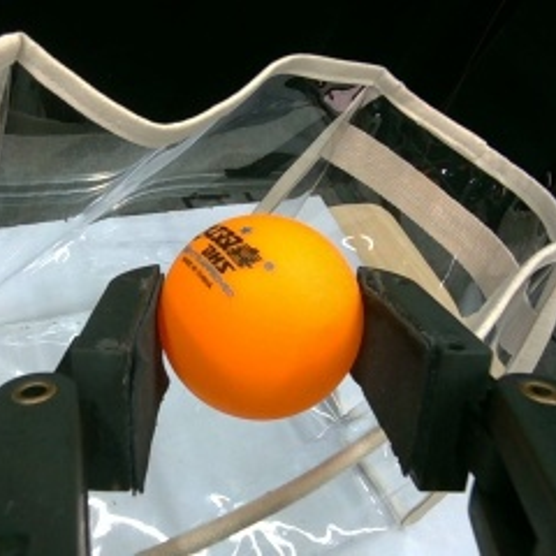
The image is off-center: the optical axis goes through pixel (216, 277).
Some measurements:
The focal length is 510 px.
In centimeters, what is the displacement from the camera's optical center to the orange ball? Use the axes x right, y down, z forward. [0.6, 0.5, 6.9]
